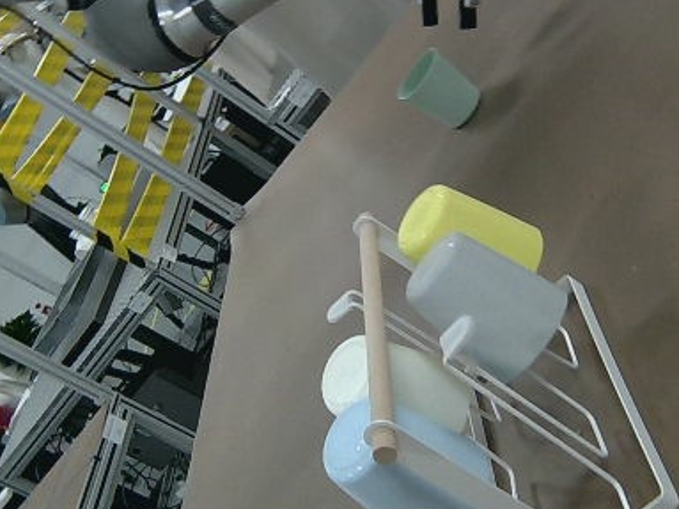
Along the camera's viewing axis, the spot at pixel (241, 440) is 1093 millimeters out.
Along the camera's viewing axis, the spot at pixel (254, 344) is 1272 millimeters out.
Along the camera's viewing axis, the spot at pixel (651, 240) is 613 millimeters out.
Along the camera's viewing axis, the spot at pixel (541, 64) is 946 millimeters out.
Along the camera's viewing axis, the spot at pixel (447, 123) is 1050 millimeters out.
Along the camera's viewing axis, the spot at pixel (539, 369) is 639 millimeters out.
